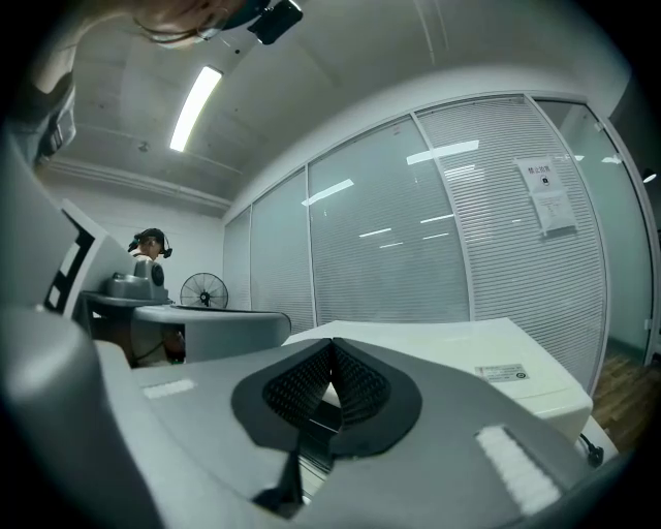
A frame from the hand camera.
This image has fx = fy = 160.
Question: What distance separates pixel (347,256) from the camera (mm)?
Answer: The depth is 1102 millimetres.

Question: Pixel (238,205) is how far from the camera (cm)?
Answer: Looks like 227.4 centimetres.

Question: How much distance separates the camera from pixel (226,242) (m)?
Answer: Depth: 2.442 metres.

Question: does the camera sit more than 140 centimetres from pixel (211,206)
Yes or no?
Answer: Yes

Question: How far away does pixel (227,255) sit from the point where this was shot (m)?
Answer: 2.358 metres.

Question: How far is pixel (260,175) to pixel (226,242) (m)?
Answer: Estimated: 1.332 metres.

